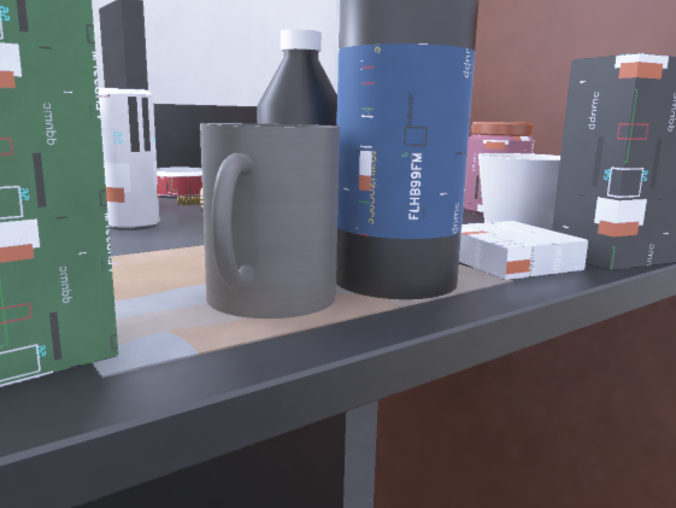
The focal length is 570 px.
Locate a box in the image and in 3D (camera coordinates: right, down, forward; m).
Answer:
[632, 156], at (0.223, -0.074, 0.433)

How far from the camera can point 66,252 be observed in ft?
0.81

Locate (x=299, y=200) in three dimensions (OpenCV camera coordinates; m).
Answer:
(-0.021, -0.029, 0.315)

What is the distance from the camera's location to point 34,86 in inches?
8.91

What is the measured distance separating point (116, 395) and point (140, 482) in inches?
1.45

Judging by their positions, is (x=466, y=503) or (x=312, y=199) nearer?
(x=312, y=199)

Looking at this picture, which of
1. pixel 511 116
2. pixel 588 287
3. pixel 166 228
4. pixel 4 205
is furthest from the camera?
pixel 511 116

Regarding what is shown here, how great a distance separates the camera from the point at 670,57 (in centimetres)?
42.6

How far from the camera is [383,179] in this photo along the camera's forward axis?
0.35m

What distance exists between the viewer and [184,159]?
954mm

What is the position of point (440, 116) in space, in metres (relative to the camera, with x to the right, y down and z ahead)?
(0.062, -0.083, 0.343)

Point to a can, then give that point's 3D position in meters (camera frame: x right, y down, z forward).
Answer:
(178, 182), at (-0.214, -0.096, 0.765)

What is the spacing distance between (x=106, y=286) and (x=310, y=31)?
0.798 feet

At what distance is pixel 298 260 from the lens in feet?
1.06

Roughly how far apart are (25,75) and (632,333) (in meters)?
0.78

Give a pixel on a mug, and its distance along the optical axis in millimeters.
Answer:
(270, 217), 313 millimeters

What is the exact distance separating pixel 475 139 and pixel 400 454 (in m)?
0.78

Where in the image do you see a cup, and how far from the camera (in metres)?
[519, 187], 0.533 metres

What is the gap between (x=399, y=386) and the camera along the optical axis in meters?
0.30

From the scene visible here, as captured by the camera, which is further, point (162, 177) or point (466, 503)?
point (466, 503)

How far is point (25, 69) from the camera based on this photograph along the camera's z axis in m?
0.22
